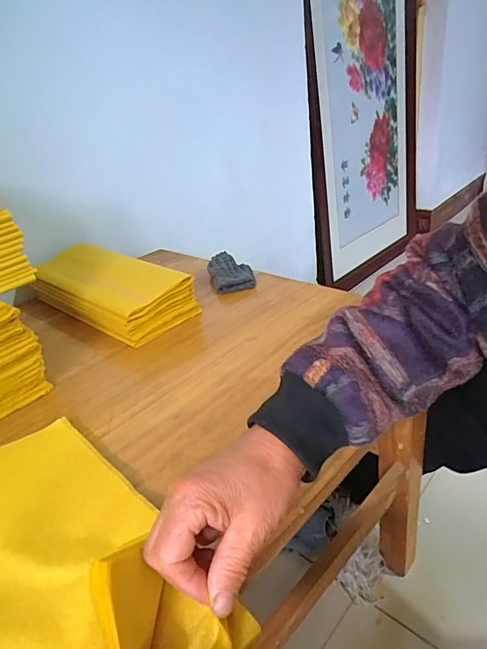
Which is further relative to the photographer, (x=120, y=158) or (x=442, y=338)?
(x=120, y=158)

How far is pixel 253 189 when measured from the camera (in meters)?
1.226

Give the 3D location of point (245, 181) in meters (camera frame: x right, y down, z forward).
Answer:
(0.006, -0.383, 1.177)

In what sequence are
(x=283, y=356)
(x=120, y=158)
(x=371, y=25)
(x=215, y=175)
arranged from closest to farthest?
1. (x=283, y=356)
2. (x=120, y=158)
3. (x=215, y=175)
4. (x=371, y=25)

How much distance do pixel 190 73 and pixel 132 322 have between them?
41.5 centimetres

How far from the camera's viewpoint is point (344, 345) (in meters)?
0.310

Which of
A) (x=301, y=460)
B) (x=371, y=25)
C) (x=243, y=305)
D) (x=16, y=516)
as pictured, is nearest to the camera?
(x=301, y=460)

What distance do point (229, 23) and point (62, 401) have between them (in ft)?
2.186

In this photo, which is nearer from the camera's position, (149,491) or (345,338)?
(345,338)

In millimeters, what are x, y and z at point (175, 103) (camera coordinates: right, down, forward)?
(-112, -367, 729)

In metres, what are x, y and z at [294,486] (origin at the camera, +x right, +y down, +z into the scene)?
(0.032, 0.102, 0.279)

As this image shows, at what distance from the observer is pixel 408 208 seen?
6.257ft

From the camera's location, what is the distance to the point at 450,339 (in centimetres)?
31.7

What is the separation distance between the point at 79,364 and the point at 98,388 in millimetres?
78

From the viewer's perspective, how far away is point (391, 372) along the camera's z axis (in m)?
0.313

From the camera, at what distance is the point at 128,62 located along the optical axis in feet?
1.612

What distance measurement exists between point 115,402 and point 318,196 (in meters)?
1.155

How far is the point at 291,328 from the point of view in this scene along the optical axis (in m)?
0.592

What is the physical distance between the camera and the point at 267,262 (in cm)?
144.0

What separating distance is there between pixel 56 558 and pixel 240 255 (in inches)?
44.33

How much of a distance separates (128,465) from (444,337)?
0.296 metres

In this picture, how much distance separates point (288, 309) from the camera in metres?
0.641

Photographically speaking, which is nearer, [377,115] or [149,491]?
[149,491]
